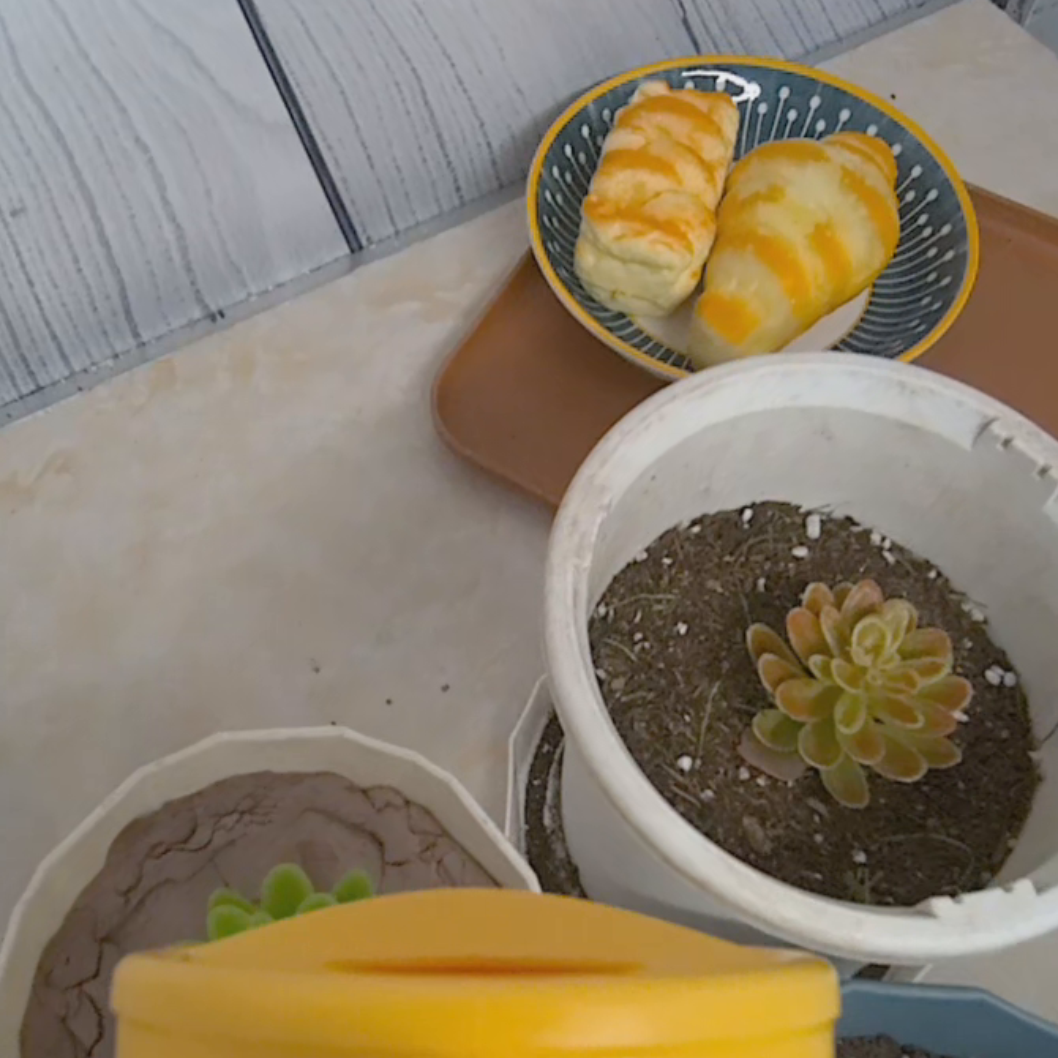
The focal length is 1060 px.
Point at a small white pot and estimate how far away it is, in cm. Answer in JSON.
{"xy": [878, 439], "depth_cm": 32.1}
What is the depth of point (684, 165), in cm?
46.6
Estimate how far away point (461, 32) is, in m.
0.480
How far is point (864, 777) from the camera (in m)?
0.300
